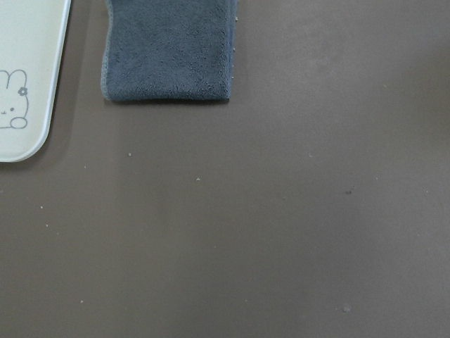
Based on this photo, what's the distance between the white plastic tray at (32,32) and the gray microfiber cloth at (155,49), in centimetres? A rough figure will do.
14
